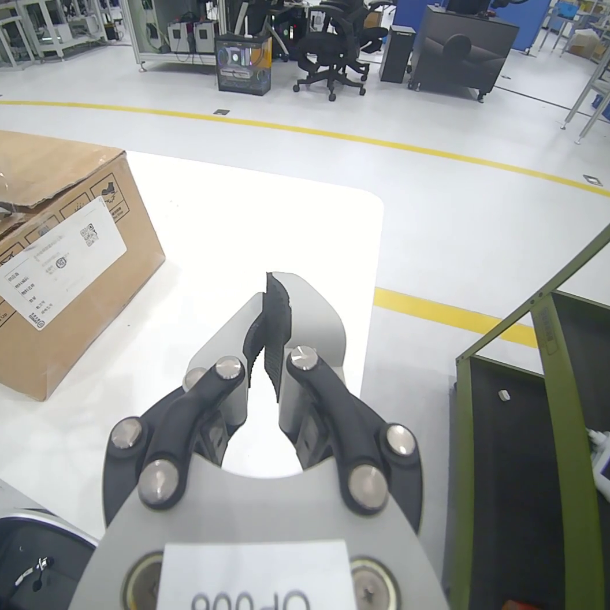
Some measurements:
As the image shows it, is the white label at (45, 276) left or right of the green-framed dark cart?
Left
in the image, relative to the box at (86, 242), is the green-framed dark cart left or right?
Right
Tell me whether the white label has to head closer to the camera or farther from the camera to reach the green-framed dark cart.
Farther
The box at (86, 242) stays put; to reach it, must the green-framed dark cart move farther from the camera or closer to it?
Closer
As seen in the frame, should the green-framed dark cart be carried up or down to reach the white label?
Up
